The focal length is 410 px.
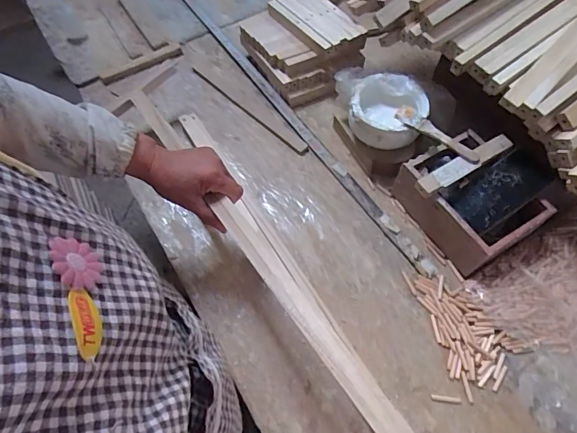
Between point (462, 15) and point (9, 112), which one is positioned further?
point (462, 15)

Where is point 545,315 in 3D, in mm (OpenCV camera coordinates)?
(370, 142, 589)

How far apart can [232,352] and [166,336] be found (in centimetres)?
29.2

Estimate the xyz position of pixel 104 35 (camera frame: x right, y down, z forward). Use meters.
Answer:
(-0.410, -0.402, 0.908)

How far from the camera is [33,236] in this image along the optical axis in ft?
0.826

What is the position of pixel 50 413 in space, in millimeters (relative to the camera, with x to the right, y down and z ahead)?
(-128, 106, 220)

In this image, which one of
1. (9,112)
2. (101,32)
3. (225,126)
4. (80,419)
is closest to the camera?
(80,419)

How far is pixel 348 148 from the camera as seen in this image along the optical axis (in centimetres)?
74.0

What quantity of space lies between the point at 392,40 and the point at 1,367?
67.2cm

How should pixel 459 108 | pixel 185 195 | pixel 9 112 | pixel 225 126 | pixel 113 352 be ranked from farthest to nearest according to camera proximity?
1. pixel 225 126
2. pixel 459 108
3. pixel 185 195
4. pixel 9 112
5. pixel 113 352

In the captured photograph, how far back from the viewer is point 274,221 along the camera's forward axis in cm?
68.1

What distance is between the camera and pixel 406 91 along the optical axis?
690 mm

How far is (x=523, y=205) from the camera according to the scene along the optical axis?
1.918ft

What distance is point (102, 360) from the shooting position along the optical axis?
25.3 centimetres

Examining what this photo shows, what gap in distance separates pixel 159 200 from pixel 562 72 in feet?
2.092

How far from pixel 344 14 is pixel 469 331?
1.988 ft

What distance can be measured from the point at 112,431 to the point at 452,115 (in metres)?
0.674

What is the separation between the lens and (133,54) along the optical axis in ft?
2.862

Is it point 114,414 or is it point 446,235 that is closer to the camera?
point 114,414

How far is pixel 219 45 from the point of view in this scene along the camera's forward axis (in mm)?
875

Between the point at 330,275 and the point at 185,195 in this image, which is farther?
the point at 330,275

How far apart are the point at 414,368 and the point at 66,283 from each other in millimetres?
485

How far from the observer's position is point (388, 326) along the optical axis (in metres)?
0.601
